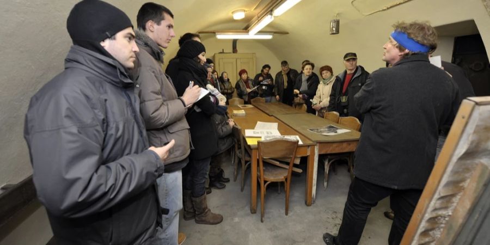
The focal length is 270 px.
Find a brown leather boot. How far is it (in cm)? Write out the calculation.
Pixel: (204, 212)
Edges: (191, 196), (215, 224)
Size in the image = √((215 − 191)² + (224 − 196)²) = 37 px
Physical size ≈ 33.9 cm
Distance = focal length × physical size / size in the image = 270 × 33.9 / 37 = 247.4 cm
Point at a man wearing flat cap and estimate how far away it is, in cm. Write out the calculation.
Pixel: (348, 87)
Edges: (341, 116), (355, 53)
Size in the image = √((355 − 341)² + (116 − 53)²) = 65 px
Physical size ≈ 85.0 cm
Distance = focal length × physical size / size in the image = 270 × 85.0 / 65 = 353.1 cm
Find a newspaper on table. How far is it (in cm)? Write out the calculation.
Pixel: (283, 137)
Edges: (262, 136), (300, 139)
Size in the image = √((300 − 262)² + (139 − 136)²) = 38 px
Physical size ≈ 37.5 cm
Distance = focal length × physical size / size in the image = 270 × 37.5 / 38 = 266.4 cm
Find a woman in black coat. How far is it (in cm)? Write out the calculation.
Pixel: (197, 133)
Edges: (193, 40), (201, 223)
Size in the image = √((201 − 193)² + (223 − 40)²) = 183 px
Physical size ≈ 156.3 cm
Distance = focal length × physical size / size in the image = 270 × 156.3 / 183 = 230.6 cm
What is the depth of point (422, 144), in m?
1.66
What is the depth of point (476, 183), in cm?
101.3
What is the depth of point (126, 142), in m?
1.26
